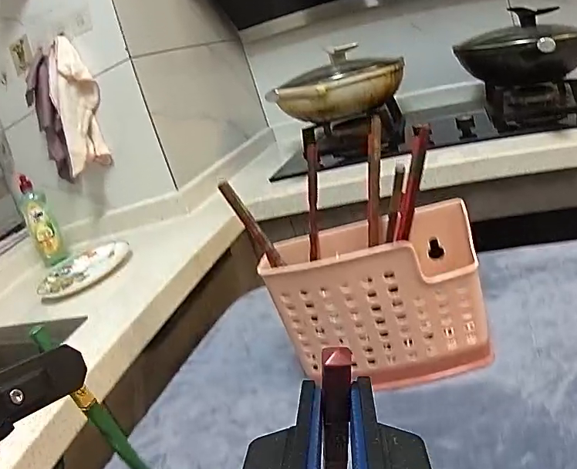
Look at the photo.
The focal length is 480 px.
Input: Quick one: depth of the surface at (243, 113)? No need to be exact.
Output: Looks like 134 centimeters.
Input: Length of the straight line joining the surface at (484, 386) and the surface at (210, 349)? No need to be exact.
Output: 36 centimeters or so.
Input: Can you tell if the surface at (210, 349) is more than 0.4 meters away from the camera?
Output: yes
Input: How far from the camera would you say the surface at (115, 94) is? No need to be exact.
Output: Roughly 94 centimeters from the viewpoint.
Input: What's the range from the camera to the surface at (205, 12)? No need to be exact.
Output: Estimated at 120 centimeters.
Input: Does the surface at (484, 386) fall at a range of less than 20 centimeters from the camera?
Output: no
